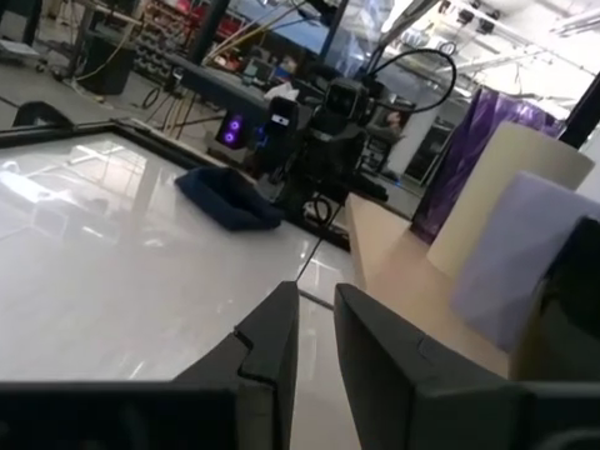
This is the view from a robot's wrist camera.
Q1. which of point x=411, y=306 and point x=536, y=65 does the camera see from farther away
(A) point x=536, y=65
(B) point x=411, y=306
A1. A

Q2. How far is point x=376, y=249 to point x=35, y=289?
(A) 45 cm
(B) 27 cm
(C) 74 cm
(D) 122 cm
A2. B

Q3. Given 300 cm, is point x=154, y=41 nearer the camera than that?
(A) No
(B) Yes
A3. A

Q4. Compute the depth of point x=501, y=151 in camera coordinates.
(A) 32 cm
(B) 9 cm
(C) 17 cm
(D) 60 cm
A4. A

Q5. Which is more close to camera, point x=154, y=31 or point x=35, y=289?
(A) point x=154, y=31
(B) point x=35, y=289
A5. B

Q6. the depth at point x=376, y=249?
(A) 96 cm
(B) 67 cm
(C) 32 cm
(D) 46 cm
A6. C

